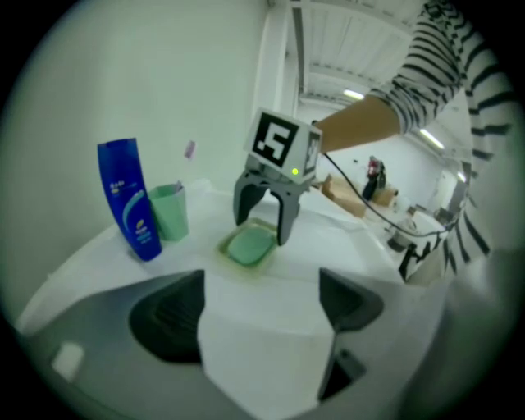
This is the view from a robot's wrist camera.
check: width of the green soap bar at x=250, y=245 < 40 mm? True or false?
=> false
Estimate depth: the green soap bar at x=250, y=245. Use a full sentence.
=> The depth of the green soap bar at x=250, y=245 is 7.5 in.
